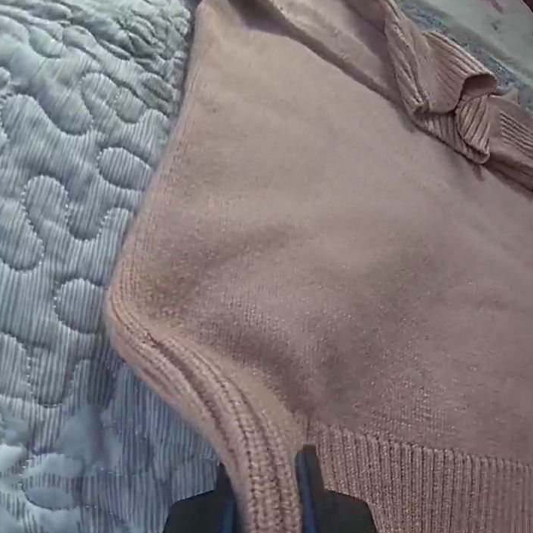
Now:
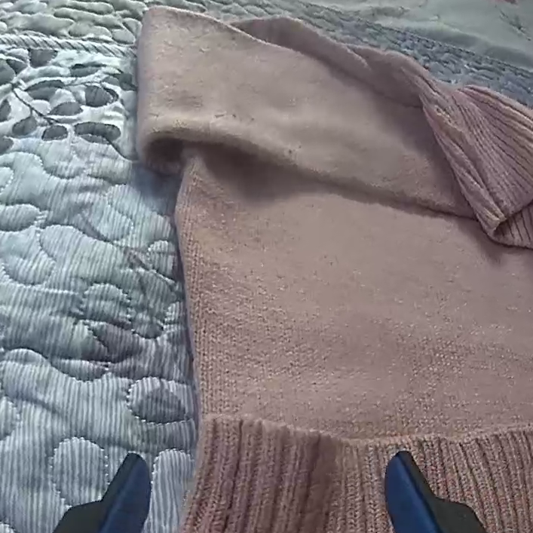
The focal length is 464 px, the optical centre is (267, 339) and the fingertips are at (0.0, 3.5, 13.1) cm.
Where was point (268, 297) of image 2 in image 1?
[244, 68]
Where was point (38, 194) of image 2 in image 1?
out of view
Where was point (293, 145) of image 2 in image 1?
[284, 7]
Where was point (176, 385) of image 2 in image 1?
[170, 86]
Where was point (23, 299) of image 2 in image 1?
[91, 5]
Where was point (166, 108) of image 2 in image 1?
out of view
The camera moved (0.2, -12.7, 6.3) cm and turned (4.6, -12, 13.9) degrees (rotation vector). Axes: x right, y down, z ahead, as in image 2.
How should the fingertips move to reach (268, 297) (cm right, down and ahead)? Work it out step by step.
Match in image 1: (244, 68)
Lens distortion: too large to triangulate
Estimated depth ≈ 19.9 cm
Right of the camera = (x − centre x) × depth / focal length = (268 − 267) × 19.9 / 464 = 0.0 cm
Down from the camera = (y − centre y) × depth / focal length = (297 − 339) × 19.9 / 464 = -1.8 cm
From the fingertips = (right, down, depth) − fingertips = (0.0, -1.8, 19.9) − (0.0, 3.5, 13.1) = (0.0, -5.3, 6.8) cm
Between the fingers? no
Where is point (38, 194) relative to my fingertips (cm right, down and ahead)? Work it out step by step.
Match in image 1: out of view, so can't triangulate
Estimated depth ≈ 19.2 cm
Right of the camera ≈ -10.8 cm
Down from the camera ≈ -6.9 cm
From the fingertips = (right, down, depth) − fingertips = (-10.8, -6.9, 19.2) − (0.0, 3.5, 13.1) = (-10.8, -10.4, 6.1) cm
Between the fingers? no
